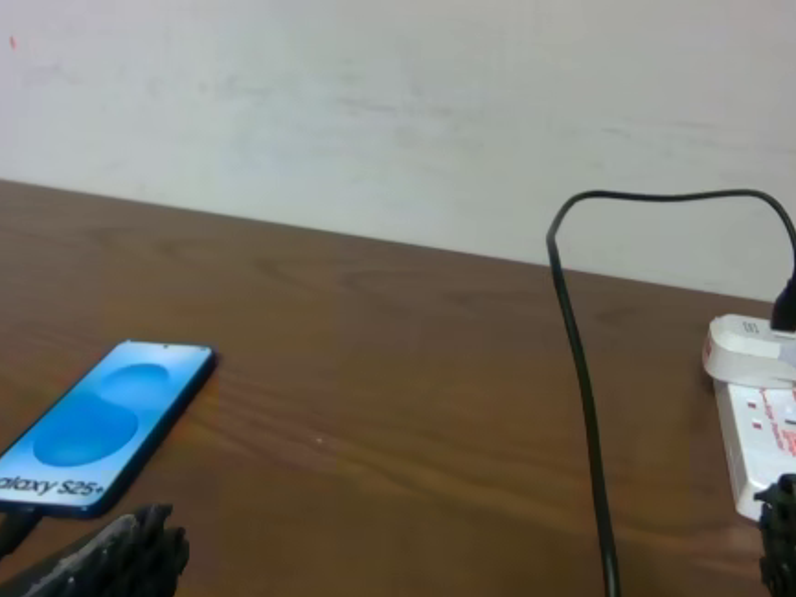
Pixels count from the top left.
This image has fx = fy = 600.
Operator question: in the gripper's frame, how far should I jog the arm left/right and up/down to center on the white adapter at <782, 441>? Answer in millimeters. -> 196 millimeters right, 136 millimeters down
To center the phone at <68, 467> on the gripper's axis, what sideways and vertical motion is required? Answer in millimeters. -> 208 millimeters left, 132 millimeters down
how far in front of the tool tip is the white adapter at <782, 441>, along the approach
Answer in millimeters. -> 221 millimeters
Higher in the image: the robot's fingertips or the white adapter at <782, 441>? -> the white adapter at <782, 441>
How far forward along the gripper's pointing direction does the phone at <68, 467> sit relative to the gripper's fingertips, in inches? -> 7 inches
